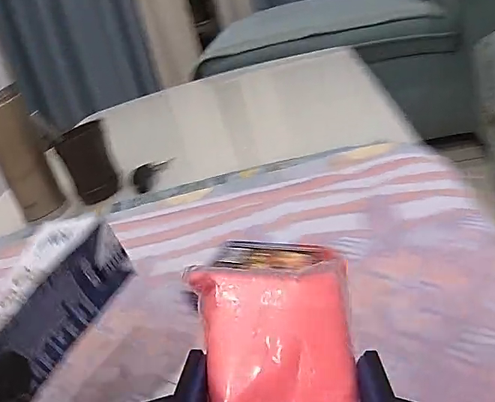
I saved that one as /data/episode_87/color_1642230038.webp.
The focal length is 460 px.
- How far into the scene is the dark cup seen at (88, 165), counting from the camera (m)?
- Approx. 0.562m.
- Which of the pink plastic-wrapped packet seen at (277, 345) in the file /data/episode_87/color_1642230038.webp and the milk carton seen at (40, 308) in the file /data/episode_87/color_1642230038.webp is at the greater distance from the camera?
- The milk carton.
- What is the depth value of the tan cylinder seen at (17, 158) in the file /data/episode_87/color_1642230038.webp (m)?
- Approx. 0.545m.
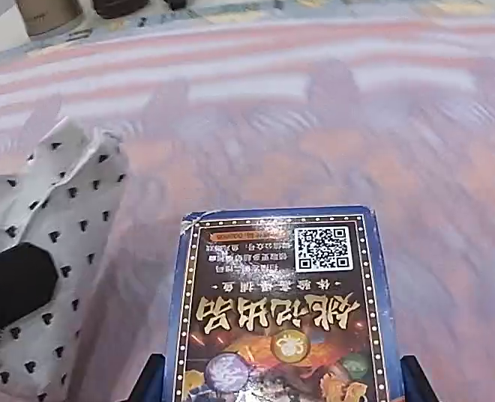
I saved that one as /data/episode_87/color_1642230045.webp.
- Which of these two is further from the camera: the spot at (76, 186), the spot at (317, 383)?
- The spot at (76, 186).
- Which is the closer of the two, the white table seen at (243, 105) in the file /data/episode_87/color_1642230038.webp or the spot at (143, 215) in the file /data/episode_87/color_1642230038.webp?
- The spot at (143, 215) in the file /data/episode_87/color_1642230038.webp.
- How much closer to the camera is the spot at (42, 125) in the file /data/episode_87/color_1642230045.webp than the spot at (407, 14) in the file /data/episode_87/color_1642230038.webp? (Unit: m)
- 0.810m.
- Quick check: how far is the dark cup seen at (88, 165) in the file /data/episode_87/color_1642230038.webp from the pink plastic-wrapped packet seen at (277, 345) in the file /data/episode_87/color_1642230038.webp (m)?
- Approx. 0.504m.
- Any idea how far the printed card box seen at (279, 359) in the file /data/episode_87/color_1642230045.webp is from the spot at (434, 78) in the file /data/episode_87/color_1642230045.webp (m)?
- Approx. 0.212m.
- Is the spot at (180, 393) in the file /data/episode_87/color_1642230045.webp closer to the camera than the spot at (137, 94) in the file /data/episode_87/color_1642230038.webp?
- Yes.
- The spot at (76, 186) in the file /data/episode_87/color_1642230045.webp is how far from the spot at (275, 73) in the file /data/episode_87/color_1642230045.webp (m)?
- Approx. 0.183m.
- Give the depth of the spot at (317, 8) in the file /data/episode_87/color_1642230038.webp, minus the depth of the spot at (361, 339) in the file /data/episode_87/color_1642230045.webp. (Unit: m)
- 1.415m.
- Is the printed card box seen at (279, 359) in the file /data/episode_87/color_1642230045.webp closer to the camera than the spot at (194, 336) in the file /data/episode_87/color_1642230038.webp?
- Yes.
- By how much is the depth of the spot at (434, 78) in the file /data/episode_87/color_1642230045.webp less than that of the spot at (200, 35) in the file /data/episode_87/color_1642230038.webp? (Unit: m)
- 1.981m.
